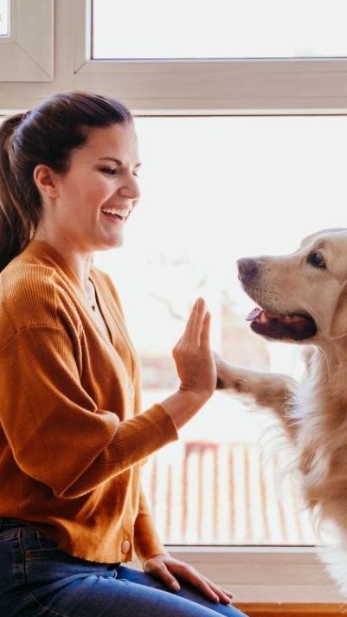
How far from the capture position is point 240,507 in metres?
2.67

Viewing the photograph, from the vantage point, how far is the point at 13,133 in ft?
7.18

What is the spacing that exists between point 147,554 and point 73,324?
612 millimetres

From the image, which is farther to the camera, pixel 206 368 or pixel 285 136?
pixel 285 136

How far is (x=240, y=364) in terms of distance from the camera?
2.65m

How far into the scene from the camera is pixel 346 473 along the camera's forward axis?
2.08 meters

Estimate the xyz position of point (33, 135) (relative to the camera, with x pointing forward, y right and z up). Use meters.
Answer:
(2.13, -0.27, 0.34)

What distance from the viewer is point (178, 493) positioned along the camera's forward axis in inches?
106

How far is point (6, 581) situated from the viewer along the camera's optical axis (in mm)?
1997

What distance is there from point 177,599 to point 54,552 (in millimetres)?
261

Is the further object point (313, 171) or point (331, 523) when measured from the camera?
point (313, 171)

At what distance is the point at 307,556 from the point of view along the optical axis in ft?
8.45

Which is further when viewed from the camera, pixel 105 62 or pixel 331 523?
pixel 105 62

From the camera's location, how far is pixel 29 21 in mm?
2591

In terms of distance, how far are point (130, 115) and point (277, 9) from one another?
2.02 ft

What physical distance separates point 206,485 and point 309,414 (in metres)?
0.59

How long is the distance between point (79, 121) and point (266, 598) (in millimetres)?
1193

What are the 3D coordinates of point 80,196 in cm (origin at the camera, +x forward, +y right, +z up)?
(213, -18, 22)

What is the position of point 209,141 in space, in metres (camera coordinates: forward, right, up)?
(2.67, 0.09, 0.41)

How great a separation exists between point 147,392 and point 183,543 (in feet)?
1.28

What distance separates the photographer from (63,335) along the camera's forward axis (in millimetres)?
1997
